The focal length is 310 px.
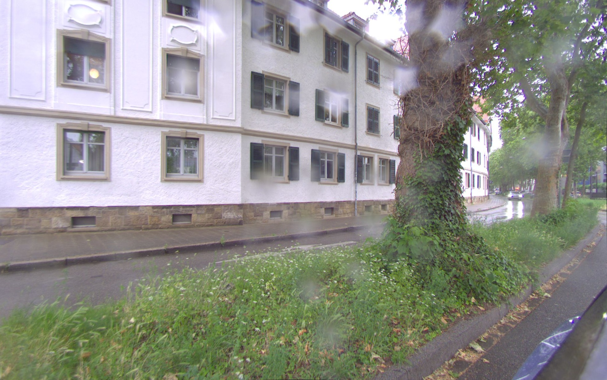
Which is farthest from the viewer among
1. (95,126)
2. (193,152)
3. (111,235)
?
(193,152)

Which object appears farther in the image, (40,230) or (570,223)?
(40,230)

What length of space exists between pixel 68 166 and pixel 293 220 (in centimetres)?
880

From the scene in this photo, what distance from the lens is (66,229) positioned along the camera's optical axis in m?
10.3

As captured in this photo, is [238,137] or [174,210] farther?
[238,137]

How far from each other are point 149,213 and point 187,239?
113 inches

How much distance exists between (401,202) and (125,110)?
10.3 metres

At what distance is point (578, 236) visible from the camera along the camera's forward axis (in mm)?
7997

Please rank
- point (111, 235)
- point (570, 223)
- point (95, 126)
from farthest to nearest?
point (95, 126)
point (111, 235)
point (570, 223)

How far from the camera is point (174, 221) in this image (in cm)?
1186

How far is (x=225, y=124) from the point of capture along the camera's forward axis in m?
12.5

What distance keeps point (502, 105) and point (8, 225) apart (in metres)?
24.2

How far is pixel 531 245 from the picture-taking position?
18.6 feet

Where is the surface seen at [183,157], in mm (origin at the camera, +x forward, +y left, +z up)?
(12092, 4467, 1076)

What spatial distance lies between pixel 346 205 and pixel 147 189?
32.5 ft

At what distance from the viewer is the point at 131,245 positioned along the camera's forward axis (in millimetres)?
8382

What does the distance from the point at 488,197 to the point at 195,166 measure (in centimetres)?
4455

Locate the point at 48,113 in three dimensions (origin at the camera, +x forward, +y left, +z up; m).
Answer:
(10.17, 8.13, 2.27)

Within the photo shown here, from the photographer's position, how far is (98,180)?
1076cm

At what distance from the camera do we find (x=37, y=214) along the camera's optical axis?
10032 millimetres

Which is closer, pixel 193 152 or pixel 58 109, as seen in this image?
pixel 58 109

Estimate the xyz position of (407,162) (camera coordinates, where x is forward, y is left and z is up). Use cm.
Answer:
(501, -172, 37)

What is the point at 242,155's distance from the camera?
43.1 ft
